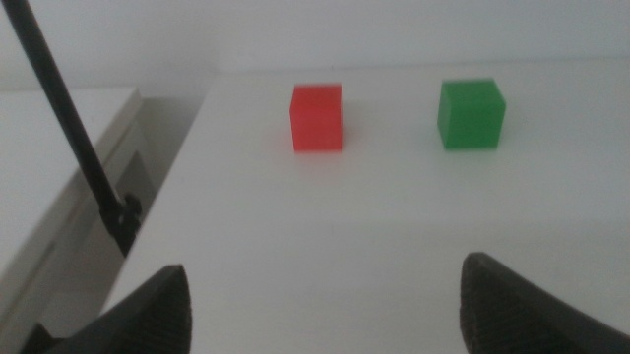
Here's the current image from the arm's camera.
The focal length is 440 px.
Operator: With image x growing to the right, if the target is the red cube at pixel <315, 117> and the gripper is at the green cube at pixel <472, 114>, is the error (target x minus gripper x) negative or positive?
Robot: negative
Operator: In 'from the camera, the red cube at pixel <315, 117> is on the ___ of the green cube at pixel <472, 114>', which option is incorrect, left or right?
Robot: right
